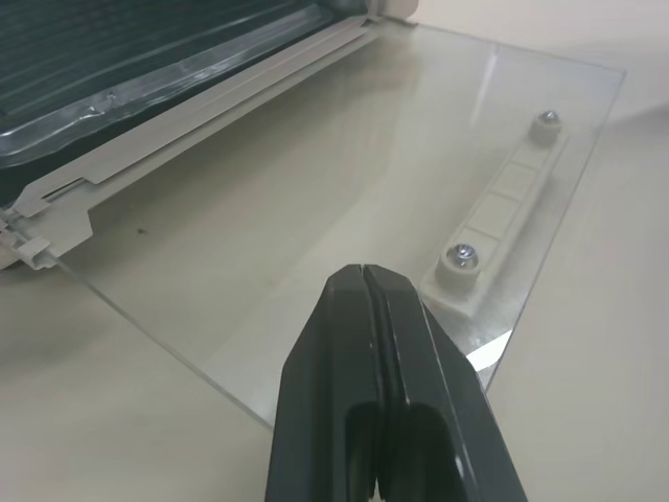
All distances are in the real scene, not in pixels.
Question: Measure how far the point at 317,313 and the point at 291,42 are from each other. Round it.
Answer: 0.18m

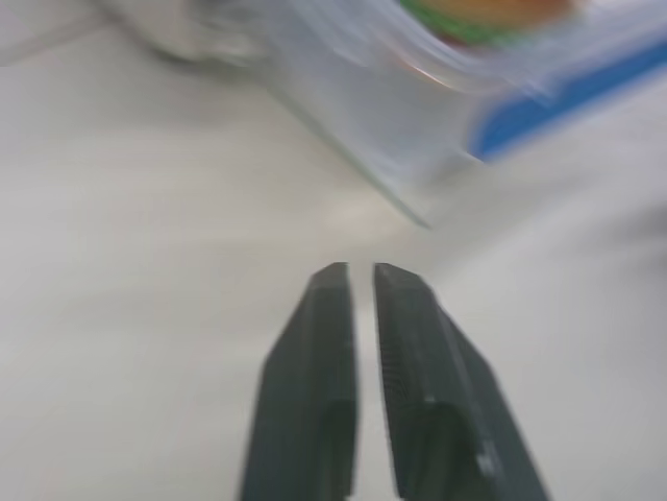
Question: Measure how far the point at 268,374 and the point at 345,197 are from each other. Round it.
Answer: 0.14m

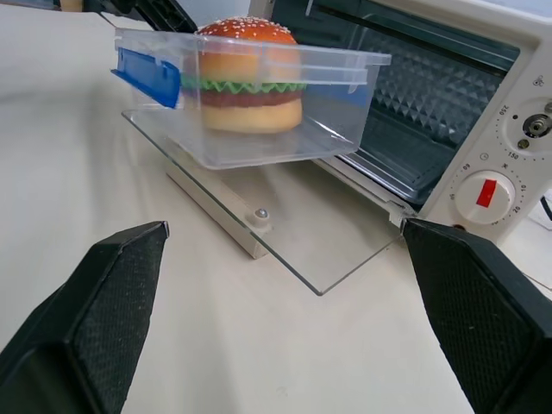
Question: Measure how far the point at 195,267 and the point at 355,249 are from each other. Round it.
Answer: 0.14m

